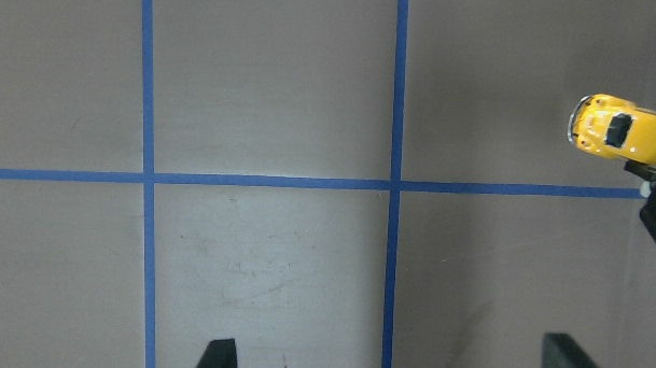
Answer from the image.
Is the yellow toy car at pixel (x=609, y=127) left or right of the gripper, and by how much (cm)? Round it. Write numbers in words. right: eighteen centimetres
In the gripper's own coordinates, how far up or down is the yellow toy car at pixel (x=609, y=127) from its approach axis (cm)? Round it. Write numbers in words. up: six centimetres
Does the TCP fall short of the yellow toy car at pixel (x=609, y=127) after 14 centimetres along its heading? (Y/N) Y
